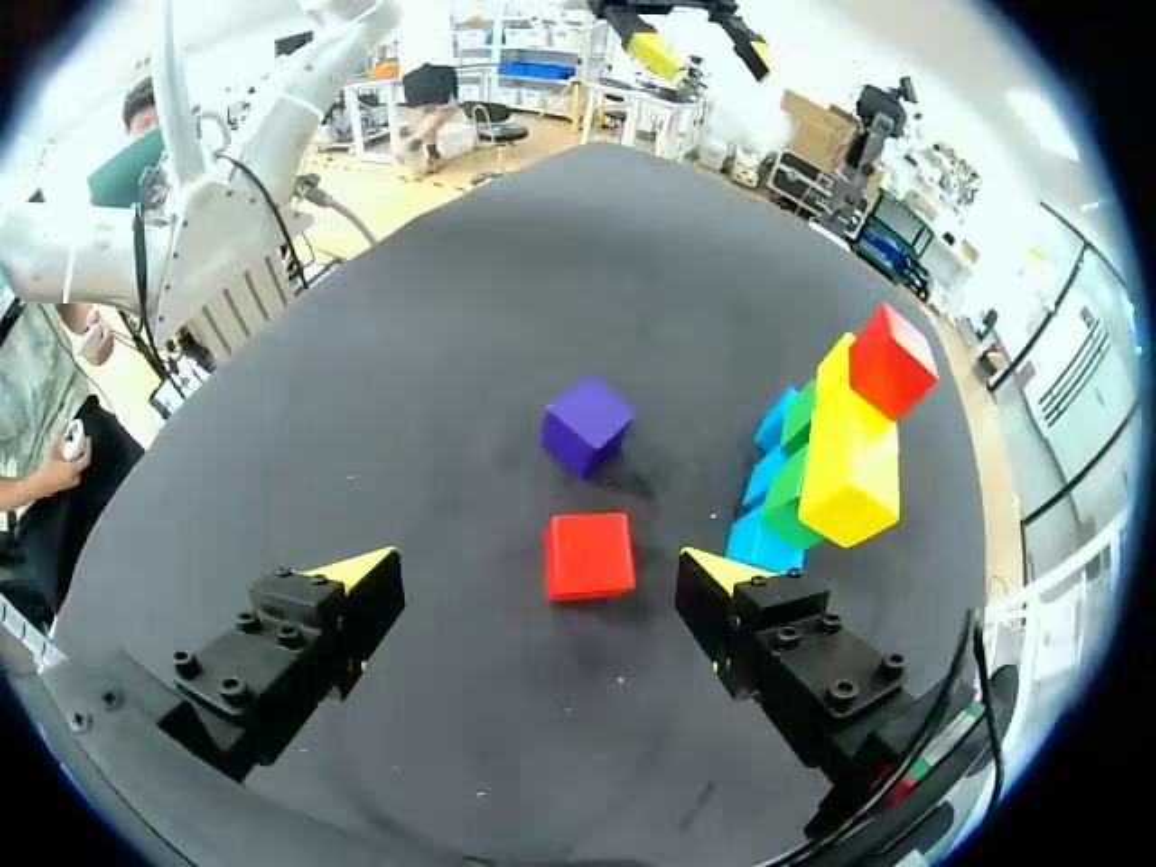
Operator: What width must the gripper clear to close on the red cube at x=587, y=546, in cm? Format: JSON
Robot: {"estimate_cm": 3.1}
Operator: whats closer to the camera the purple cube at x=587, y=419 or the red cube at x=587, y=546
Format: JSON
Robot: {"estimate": "red cube"}
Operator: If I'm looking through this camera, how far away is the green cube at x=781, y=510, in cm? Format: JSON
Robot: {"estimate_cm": 13.1}
